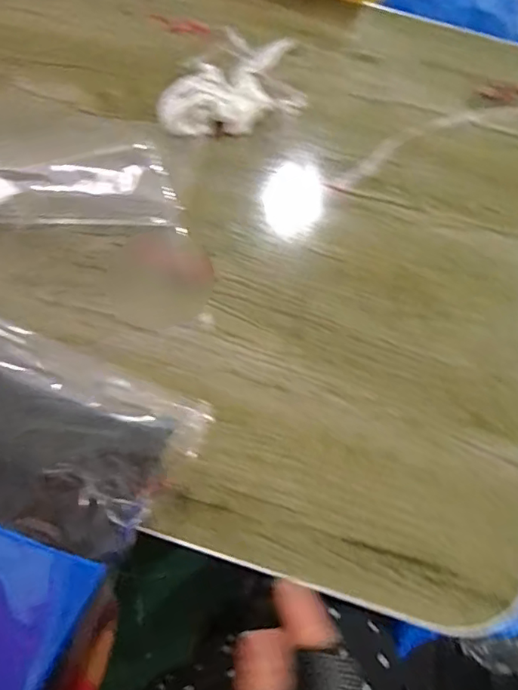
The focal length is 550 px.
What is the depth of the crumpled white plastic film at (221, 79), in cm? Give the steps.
Edge pixels: (157, 100), (305, 100)
Physical span ≈ 14.8 cm
Apparent span = 305 - 157 = 148 px
Distance = focal length × physical span / apparent span = 550 × 14.8 / 148 = 55.0 cm
